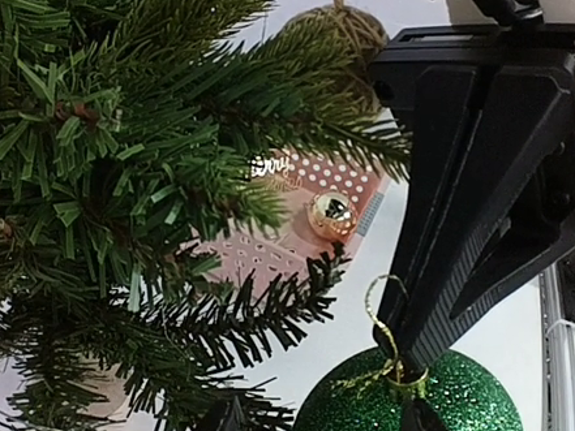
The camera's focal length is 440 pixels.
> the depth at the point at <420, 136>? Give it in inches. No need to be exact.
5 inches, roughly.
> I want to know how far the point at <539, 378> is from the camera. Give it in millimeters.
That's 424 millimeters.
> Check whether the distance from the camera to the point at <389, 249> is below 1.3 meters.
Yes.
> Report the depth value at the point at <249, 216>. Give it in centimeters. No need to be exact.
Roughly 10 centimeters.
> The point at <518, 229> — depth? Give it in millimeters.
About 127 millimeters.
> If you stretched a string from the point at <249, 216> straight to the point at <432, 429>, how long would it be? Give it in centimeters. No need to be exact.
roughly 6 centimeters
